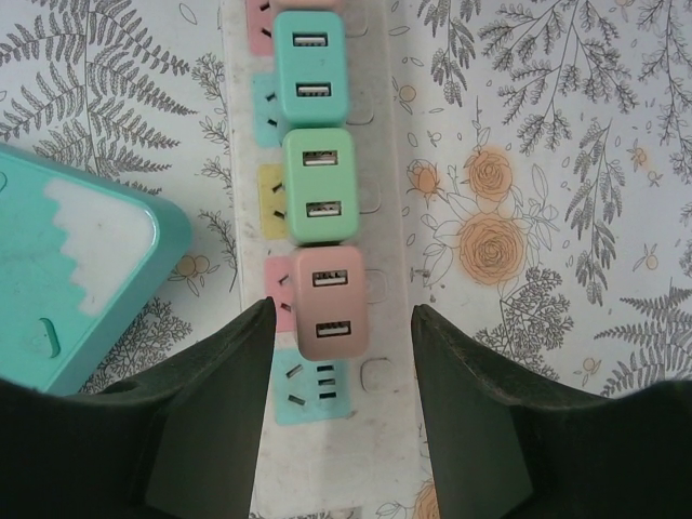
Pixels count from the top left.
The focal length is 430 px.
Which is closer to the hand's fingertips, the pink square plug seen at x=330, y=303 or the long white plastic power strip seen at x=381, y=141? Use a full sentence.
The jaws are nearer to one of the pink square plug seen at x=330, y=303 and the long white plastic power strip seen at x=381, y=141, namely the pink square plug.
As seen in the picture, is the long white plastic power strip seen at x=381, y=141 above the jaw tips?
Yes.
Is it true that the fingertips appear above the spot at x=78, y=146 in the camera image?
No.
